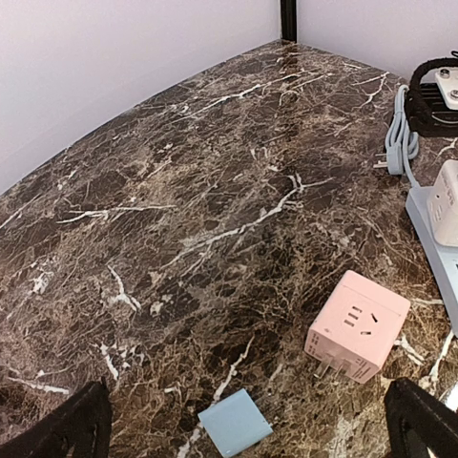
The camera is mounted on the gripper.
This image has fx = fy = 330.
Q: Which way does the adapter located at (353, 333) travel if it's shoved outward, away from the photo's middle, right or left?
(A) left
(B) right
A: (B)
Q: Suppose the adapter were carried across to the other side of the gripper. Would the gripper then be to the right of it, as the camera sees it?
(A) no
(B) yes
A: (B)
